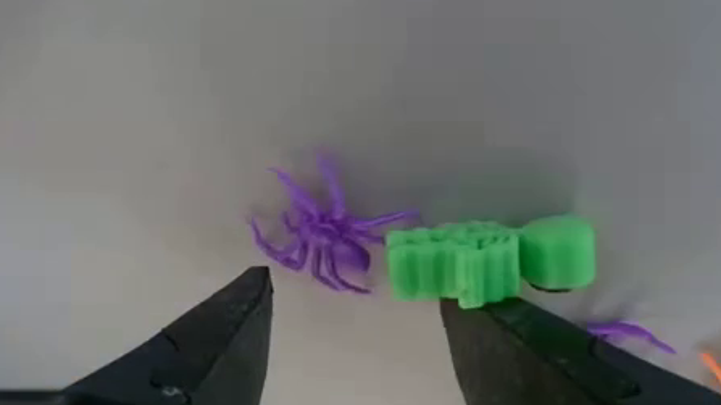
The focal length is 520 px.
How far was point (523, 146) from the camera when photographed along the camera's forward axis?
8.8 centimetres

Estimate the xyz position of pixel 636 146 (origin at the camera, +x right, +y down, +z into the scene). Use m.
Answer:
(0.042, -0.009, 0.085)

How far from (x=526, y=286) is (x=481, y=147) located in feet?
0.093

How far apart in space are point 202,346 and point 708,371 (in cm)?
9.6

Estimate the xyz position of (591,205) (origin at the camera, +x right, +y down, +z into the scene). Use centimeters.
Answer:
(3.8, 0.1, 9.2)

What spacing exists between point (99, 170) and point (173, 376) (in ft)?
0.192

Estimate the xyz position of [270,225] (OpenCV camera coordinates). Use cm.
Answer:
(-1.8, 0.5, 10.4)

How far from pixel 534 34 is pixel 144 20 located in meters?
0.062

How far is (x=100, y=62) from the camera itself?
9.0cm

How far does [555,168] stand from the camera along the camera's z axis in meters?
0.089

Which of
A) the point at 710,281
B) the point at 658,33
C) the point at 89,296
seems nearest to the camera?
the point at 658,33

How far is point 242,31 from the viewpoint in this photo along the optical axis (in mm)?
84

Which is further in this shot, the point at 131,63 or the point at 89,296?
the point at 89,296

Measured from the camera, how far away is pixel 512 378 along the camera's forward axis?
9.1 centimetres

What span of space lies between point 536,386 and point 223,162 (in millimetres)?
66

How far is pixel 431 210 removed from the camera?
0.319 ft

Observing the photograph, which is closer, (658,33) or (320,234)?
(658,33)

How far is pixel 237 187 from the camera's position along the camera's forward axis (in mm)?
101

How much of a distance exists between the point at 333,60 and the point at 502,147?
0.031 m

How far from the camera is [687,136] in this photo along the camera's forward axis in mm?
83

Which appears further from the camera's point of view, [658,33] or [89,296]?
[89,296]

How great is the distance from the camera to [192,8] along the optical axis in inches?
3.27

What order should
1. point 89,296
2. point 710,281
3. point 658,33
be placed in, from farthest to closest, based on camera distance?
point 89,296 → point 710,281 → point 658,33
